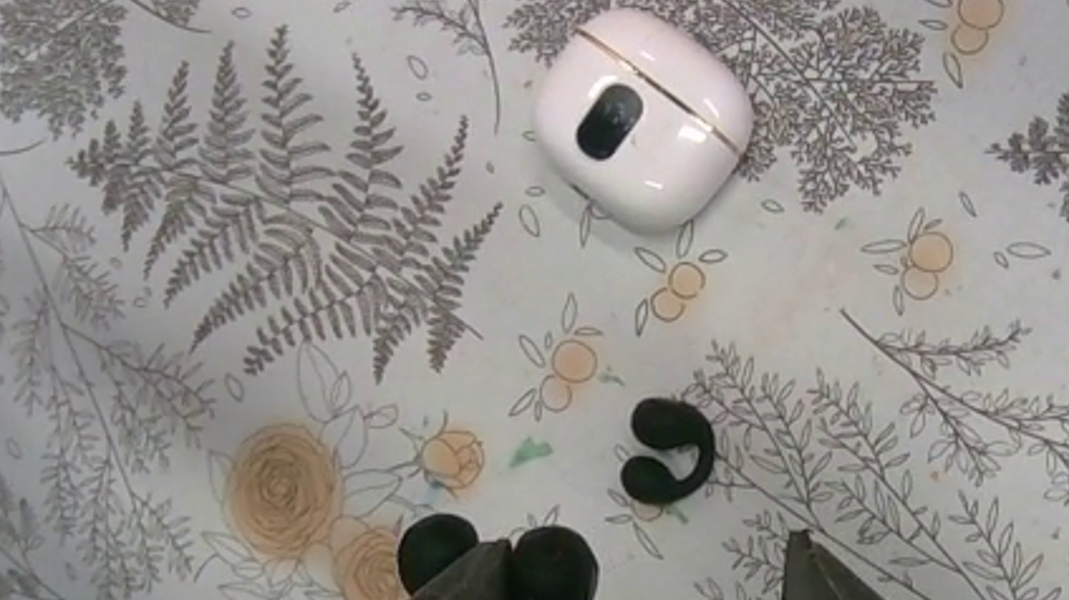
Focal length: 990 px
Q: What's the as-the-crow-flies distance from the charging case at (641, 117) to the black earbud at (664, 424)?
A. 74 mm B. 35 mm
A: A
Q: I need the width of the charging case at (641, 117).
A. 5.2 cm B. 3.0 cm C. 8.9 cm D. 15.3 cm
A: A
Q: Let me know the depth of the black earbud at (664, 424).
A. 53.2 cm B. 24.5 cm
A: B
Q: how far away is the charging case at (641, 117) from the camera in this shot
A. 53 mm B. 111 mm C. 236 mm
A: C
